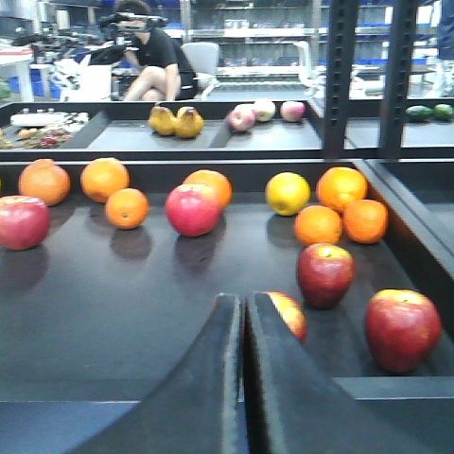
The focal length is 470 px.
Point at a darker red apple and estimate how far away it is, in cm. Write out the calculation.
Pixel: (18, 219)
Endpoints: (18, 196), (18, 250)
Size in pixels = 250 - 196 = 54 px
True size ≈ 9.0 cm
Depth = focal length × true size / size in pixels = 470 × 9.0 / 54 = 78.3 cm
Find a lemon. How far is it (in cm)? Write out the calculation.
Pixel: (287, 189)
Endpoints: (272, 208), (303, 177)
Size in pixels = √((303 - 272)² + (208 - 177)²) = 44 px
True size ≈ 8.3 cm
Depth = focal length × true size / size in pixels = 470 × 8.3 / 44 = 88.7 cm
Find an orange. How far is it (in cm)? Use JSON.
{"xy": [43, 180], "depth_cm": 95.5}
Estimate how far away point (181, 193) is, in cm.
75.7
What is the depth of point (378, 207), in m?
0.749
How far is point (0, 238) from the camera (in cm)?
76.4
